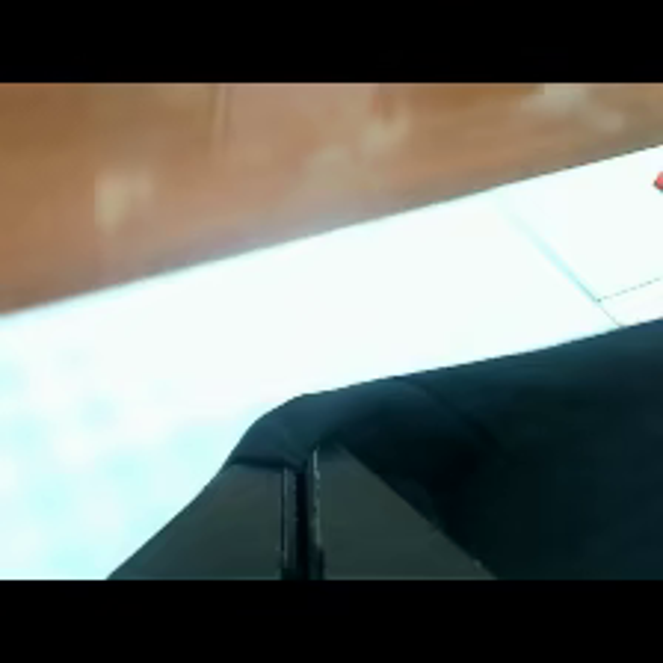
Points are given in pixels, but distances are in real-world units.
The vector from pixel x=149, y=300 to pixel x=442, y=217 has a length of 0.474 meters.
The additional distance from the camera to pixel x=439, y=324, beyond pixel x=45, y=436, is 0.214 meters.
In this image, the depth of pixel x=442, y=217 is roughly 1.085 meters.
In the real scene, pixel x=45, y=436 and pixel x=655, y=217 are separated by 1.015 meters, point to point.
